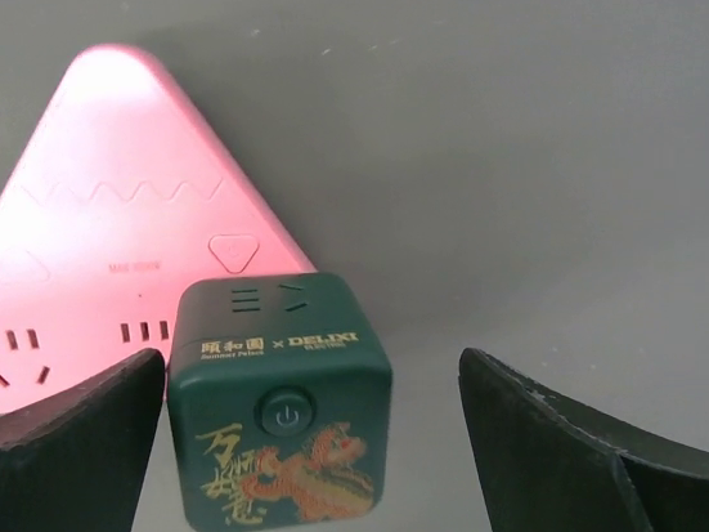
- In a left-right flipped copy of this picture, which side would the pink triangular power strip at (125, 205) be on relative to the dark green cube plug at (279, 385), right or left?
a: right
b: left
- a
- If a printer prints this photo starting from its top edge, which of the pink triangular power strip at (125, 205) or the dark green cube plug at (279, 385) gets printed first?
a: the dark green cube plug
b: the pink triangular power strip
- b
